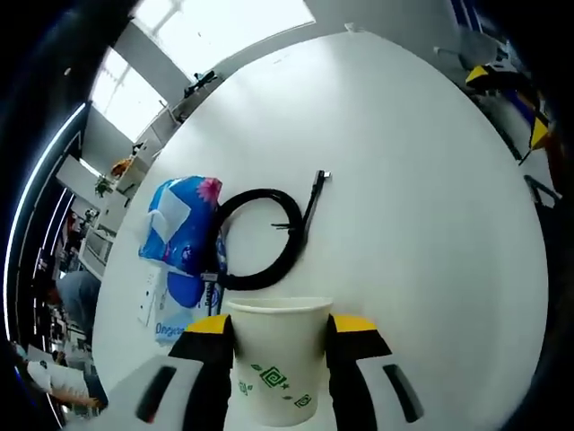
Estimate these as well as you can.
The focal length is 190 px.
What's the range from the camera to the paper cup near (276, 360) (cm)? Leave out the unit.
7.6

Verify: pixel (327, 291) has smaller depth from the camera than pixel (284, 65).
yep

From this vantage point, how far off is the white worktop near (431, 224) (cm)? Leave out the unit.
13.5

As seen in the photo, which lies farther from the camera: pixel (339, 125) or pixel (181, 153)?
pixel (181, 153)

